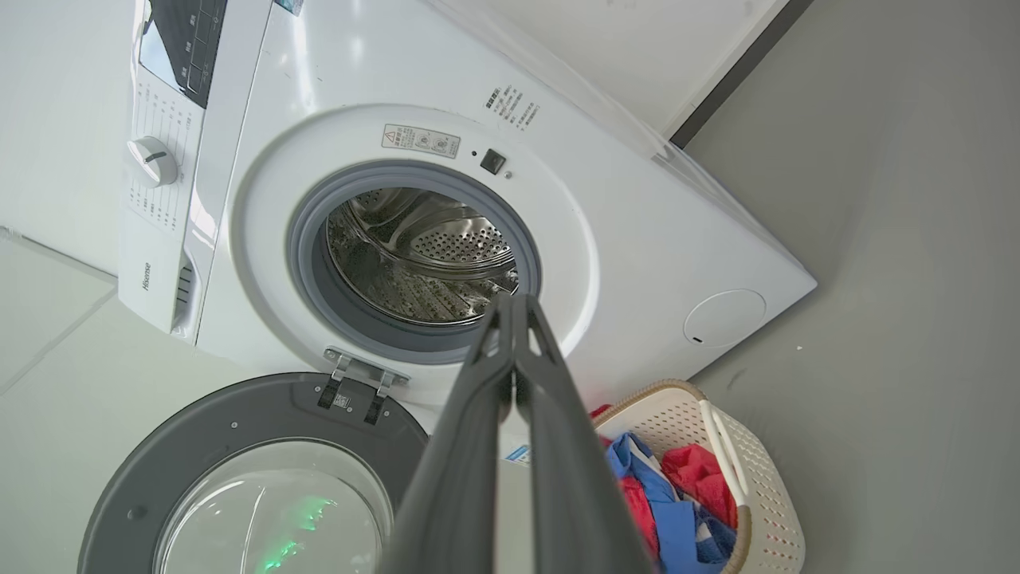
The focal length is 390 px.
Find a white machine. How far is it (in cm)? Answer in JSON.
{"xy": [391, 172], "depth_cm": 44.8}
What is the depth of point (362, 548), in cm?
56.2
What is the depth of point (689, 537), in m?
0.458
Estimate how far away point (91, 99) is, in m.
0.960
